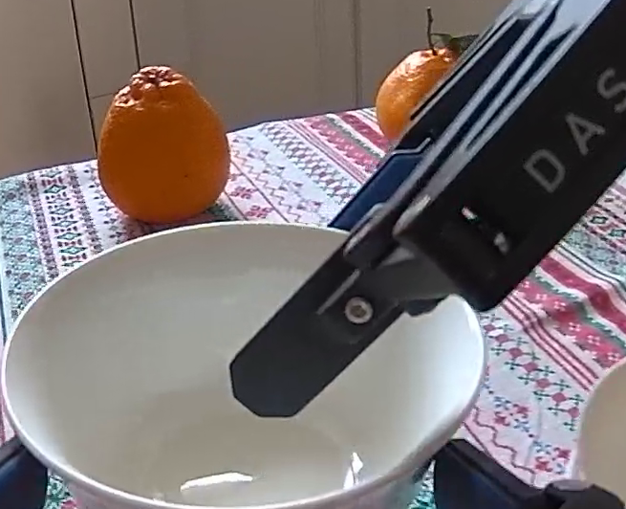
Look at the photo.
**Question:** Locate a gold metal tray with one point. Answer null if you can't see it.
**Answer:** null

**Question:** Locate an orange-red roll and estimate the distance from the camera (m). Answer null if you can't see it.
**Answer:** null

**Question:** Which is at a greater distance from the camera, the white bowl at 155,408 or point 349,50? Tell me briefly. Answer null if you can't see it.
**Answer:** Looks like point 349,50.

